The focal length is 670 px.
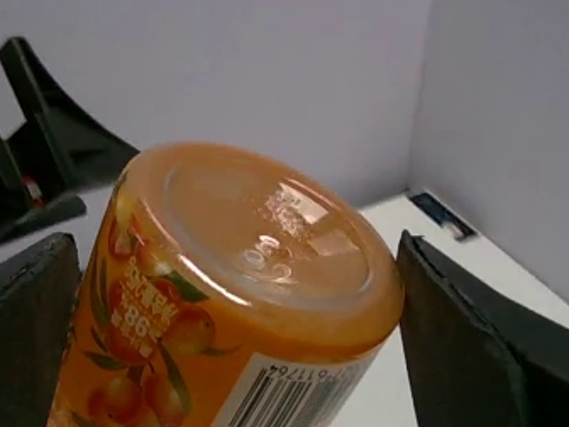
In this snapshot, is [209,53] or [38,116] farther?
[209,53]

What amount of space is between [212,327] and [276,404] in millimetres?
20

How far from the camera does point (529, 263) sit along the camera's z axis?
797 mm

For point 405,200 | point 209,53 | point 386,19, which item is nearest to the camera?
point 209,53

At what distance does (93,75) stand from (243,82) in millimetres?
170

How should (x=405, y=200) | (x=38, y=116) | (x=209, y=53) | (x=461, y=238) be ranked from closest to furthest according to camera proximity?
1. (x=38, y=116)
2. (x=209, y=53)
3. (x=461, y=238)
4. (x=405, y=200)

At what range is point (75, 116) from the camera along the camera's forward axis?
1.333 feet

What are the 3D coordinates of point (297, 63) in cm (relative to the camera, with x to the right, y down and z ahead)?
(1.4, -17.3, 75.9)

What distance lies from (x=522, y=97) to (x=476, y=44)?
0.284 ft

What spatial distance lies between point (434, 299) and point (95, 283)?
6.4 centimetres

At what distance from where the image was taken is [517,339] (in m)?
0.090

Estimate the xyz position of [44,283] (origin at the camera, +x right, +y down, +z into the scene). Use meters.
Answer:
(-0.045, 0.013, 0.124)

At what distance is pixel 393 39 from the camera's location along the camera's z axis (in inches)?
31.94

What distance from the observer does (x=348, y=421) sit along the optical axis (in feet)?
2.062

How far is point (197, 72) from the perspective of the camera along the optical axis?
27.62 inches

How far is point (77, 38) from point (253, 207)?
536 mm

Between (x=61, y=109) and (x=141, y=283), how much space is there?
311 mm

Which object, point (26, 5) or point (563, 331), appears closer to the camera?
point (563, 331)

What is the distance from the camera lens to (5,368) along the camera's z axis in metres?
0.107

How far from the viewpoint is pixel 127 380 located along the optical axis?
123mm

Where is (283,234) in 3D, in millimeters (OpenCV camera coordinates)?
(0, 4, 139)

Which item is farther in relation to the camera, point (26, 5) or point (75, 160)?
point (26, 5)

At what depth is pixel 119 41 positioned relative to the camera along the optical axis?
0.640m
